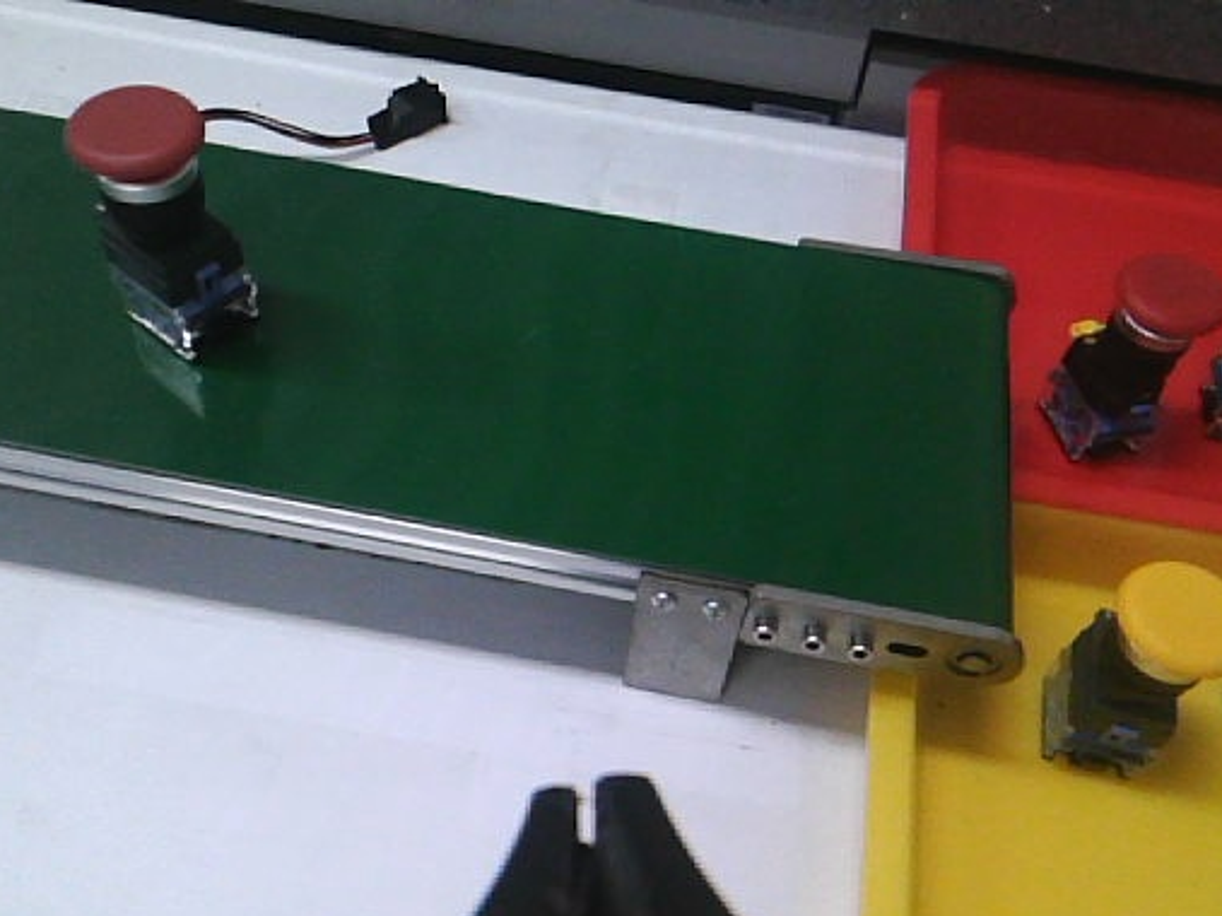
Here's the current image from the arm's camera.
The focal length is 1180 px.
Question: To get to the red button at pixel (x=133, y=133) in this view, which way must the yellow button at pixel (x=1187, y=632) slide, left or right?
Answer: left

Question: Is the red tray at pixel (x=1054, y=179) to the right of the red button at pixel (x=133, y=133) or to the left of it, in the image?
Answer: right

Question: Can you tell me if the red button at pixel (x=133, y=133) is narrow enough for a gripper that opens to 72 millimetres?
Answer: yes

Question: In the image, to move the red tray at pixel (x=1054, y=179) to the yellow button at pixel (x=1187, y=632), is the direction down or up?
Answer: down

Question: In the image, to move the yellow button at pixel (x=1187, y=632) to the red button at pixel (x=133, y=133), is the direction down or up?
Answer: up

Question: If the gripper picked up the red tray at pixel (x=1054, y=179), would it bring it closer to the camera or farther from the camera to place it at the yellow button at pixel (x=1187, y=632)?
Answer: closer

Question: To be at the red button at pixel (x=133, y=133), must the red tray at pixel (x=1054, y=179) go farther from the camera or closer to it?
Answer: closer

